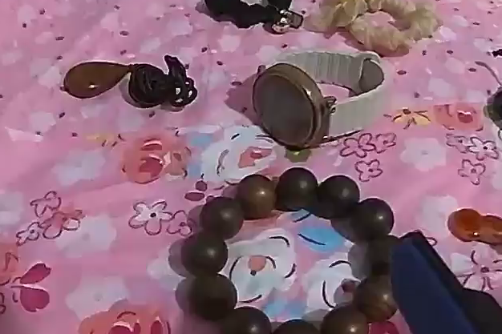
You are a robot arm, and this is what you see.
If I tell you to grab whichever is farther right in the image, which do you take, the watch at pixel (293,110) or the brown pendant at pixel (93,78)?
The watch
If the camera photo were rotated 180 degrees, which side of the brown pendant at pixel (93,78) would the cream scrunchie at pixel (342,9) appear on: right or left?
Left
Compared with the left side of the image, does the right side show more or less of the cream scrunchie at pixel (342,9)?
More
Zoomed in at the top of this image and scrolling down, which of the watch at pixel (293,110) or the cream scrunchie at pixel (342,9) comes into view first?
The cream scrunchie
